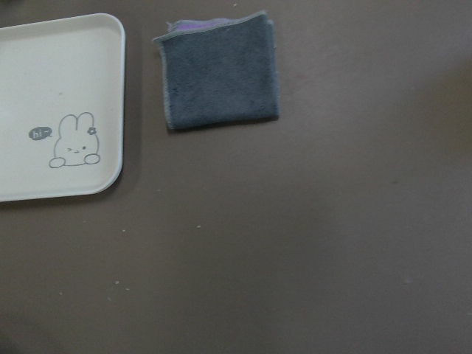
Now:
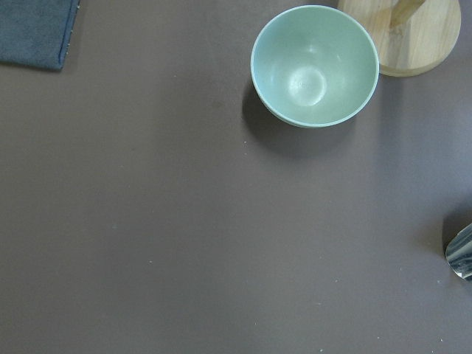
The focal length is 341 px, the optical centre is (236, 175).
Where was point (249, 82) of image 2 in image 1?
out of view
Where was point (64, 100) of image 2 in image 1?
[296, 147]
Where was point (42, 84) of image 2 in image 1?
[264, 136]
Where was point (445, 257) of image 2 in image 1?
out of view
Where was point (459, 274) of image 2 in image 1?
out of view
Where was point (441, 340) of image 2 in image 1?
out of view
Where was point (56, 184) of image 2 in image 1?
[322, 245]
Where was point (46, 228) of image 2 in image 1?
[329, 301]
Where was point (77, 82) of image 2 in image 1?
[302, 123]
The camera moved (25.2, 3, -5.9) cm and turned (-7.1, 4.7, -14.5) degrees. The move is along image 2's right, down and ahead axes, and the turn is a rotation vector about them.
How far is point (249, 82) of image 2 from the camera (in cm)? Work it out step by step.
Match in image 1: out of view, so can't triangulate
Depth ≈ 41.4 cm
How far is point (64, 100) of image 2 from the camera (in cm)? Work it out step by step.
Match in image 1: (296, 147)
Lens distortion: small
Corrected for the turn = (296, 147) rotated by (7.1, -4.7, 14.5) degrees = (279, 117)
Parallax in x = 279 - 64 = 215 px
Pixels from centre = 279 - 236 = 43 px
Depth = (focal length * move right - pixels from centre * move ahead) / parallax = (341 * 25.2 - 43 * (-5.9)) / 215 = (8593.2 - (-253.7)) / 215 = 8846.9 / 215 = 41.1 cm
